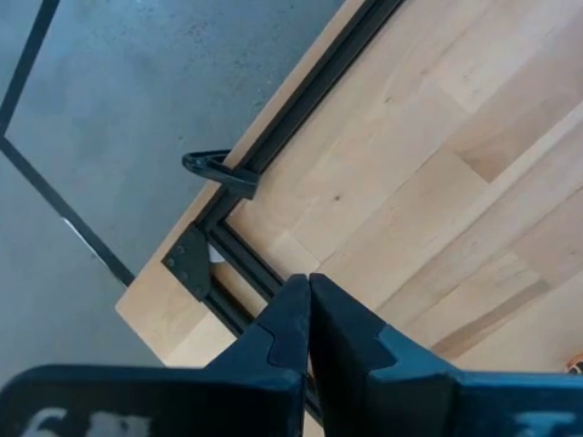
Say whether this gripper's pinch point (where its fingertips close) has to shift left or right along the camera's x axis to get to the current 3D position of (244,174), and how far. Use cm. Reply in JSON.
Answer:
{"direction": "left", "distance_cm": 4.7}

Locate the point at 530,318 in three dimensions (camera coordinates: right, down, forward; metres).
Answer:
(0.194, 0.082, 0.329)

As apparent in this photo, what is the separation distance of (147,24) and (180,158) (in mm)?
462

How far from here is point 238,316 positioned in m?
0.397

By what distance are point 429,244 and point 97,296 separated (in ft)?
5.303

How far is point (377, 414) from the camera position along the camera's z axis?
5.5 centimetres

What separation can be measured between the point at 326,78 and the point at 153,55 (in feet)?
3.922

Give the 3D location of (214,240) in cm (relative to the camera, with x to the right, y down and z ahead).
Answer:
(-7.7, 2.2, 38.6)

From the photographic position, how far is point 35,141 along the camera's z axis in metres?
1.569

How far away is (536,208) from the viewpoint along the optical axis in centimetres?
31.3

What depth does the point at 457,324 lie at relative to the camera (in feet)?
1.143

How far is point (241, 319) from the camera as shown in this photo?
39.6cm

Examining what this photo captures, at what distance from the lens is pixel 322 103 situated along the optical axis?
0.347m

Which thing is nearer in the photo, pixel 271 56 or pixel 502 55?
pixel 502 55

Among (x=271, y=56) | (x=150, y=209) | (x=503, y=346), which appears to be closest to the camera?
(x=503, y=346)

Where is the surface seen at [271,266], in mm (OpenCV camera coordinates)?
(-21, 48, 393)

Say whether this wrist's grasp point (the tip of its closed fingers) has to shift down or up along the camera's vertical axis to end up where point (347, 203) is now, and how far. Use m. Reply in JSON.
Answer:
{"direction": "up", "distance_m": 0.034}

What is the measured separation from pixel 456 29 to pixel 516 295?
21.6cm

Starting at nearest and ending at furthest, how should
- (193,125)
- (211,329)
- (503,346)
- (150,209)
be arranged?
1. (503,346)
2. (211,329)
3. (193,125)
4. (150,209)

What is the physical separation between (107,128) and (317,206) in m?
1.332

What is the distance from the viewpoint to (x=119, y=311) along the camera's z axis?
47.1cm

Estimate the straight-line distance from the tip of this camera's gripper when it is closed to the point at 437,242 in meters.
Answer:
0.260

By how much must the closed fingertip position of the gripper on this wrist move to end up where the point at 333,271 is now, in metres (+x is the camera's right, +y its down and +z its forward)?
(0.035, 0.030, 0.264)

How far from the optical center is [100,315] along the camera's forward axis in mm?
1632

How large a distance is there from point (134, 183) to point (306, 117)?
1249mm

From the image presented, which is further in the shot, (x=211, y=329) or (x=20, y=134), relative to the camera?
(x=20, y=134)
